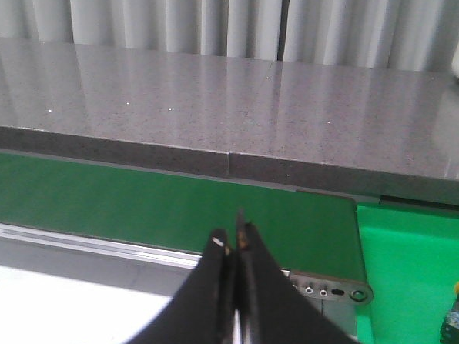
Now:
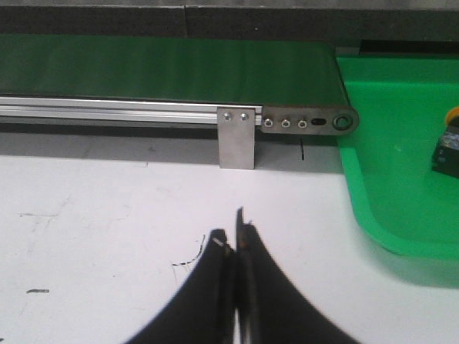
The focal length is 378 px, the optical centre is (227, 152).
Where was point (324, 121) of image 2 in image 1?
[343, 292]
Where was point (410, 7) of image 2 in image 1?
[425, 174]
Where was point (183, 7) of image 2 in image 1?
[228, 152]
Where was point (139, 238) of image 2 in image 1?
out of view
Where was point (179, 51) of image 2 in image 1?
[221, 198]
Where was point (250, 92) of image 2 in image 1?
[280, 254]
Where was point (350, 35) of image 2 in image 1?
[371, 190]
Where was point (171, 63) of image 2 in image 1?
[214, 211]
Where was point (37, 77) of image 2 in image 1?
[104, 216]
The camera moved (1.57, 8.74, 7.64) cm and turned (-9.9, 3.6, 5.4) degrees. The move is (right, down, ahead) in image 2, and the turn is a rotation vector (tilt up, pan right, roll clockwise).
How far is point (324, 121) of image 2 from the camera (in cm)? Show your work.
Same point in image 1: (343, 292)
Lens distortion: small
Without the rotation = (343, 292) rotated by (9.9, -3.6, -5.4) degrees = (322, 210)
Shift in y = 210 - 121 = 89 px
Pixels from centre = 210 - 152 = 58 px
Depth = (focal length × move down - pixels from centre × move ahead) / shift = (378 × 8.74 - 58 × 7.64) / 89 = (3303.72 - 443.12) / 89 = 2860.6 / 89 = 32.1 cm
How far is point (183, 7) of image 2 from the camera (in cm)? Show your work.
Same point in image 1: (228, 152)
Lens distortion: small
Without the rotation = (228, 152) rotated by (9.9, -3.6, -5.4) degrees = (201, 87)
Shift in y = 87 - 7 = 80 px
Pixels from centre = 87 - 152 = -65 px
Depth = (focal length × move down - pixels from centre × move ahead) / shift = (378 × 8.74 - (-65) × 7.64) / 80 = (3303.72 - (-496.6)) / 80 = 3800.32 / 80 = 47.5 cm
